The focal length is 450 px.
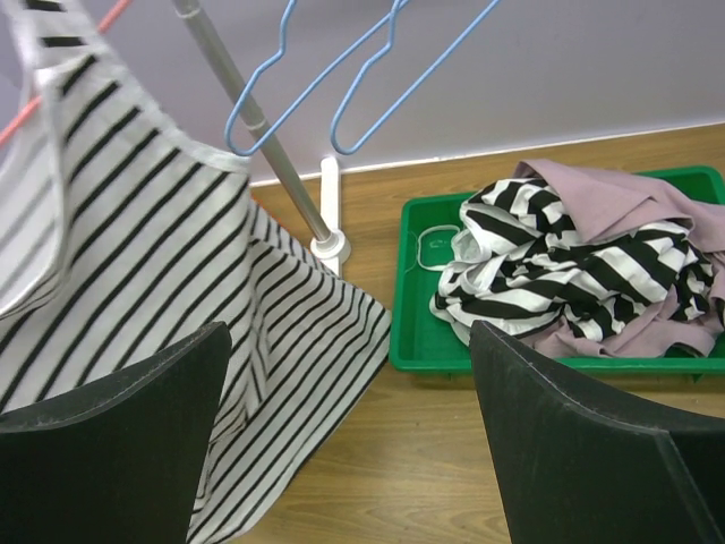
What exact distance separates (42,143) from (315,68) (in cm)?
45.0

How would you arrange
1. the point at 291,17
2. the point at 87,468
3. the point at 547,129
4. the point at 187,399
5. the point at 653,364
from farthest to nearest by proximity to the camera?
the point at 547,129 > the point at 291,17 > the point at 653,364 > the point at 187,399 > the point at 87,468

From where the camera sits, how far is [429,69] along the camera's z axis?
0.589 meters

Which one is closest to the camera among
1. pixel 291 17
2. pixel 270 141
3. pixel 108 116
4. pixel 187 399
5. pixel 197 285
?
pixel 187 399

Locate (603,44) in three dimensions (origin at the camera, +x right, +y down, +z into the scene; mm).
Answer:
(297, -287, 549)

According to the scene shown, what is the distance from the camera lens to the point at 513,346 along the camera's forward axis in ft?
0.384

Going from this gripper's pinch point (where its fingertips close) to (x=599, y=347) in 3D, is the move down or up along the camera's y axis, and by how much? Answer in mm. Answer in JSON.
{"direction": "down", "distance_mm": 52}

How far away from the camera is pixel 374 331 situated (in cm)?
53.4

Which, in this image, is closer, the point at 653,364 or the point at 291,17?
the point at 653,364

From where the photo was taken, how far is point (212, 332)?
13.6 centimetres

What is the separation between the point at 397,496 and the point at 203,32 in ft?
1.652

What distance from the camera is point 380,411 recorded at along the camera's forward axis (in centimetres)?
54.1

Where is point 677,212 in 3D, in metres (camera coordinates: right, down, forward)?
(0.324, -0.064, 0.456)

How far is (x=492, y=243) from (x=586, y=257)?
0.099 meters

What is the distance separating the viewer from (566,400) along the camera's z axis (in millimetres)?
81

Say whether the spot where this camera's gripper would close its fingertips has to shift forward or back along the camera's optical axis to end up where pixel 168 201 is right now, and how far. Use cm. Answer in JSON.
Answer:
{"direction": "forward", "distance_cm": 15.9}

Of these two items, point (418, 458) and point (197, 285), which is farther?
point (418, 458)

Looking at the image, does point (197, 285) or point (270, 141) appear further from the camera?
point (270, 141)

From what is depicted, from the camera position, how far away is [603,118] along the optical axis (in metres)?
0.634

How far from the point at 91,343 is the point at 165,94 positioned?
544mm

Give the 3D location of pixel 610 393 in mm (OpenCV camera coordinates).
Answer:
(47, 23, 85)

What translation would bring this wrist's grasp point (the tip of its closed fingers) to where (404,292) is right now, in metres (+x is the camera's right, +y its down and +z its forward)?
(0.055, 0.003, 0.407)

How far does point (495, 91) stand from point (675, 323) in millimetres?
378

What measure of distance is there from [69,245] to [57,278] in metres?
0.022

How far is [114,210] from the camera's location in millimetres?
288

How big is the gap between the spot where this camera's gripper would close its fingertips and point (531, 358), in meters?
0.062

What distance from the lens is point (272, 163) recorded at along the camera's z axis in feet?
1.732
